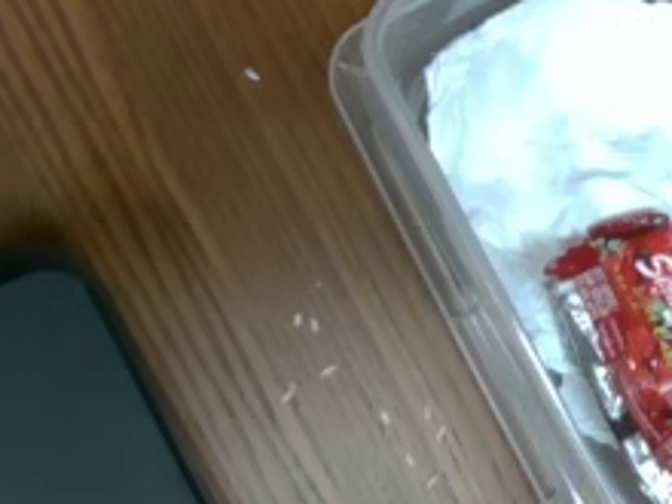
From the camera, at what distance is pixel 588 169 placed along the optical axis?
0.37 m

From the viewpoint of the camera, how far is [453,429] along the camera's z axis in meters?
0.39

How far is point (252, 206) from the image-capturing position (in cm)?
38.6

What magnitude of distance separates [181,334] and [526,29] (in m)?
0.17

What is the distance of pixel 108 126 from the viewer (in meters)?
0.38

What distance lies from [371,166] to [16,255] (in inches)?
5.12

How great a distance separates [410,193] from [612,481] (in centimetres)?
14.0

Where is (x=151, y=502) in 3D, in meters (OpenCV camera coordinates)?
(-0.066, 0.092, 0.380)

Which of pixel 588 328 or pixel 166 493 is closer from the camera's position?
pixel 588 328

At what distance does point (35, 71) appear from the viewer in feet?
1.25

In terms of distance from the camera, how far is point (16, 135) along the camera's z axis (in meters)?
0.38

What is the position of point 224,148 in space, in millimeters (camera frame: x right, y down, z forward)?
(-39, -38, 386)

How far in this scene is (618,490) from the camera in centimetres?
38.5

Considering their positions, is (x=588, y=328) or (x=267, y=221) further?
(x=267, y=221)

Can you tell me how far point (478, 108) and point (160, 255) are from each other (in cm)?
12.9

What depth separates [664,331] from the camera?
0.37 meters

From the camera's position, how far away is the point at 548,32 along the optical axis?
1.199 feet

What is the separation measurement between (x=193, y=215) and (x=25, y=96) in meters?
0.07

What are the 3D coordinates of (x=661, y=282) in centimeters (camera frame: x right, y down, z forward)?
(12.4, 1.1, 36.5)

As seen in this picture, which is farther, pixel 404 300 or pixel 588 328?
pixel 404 300
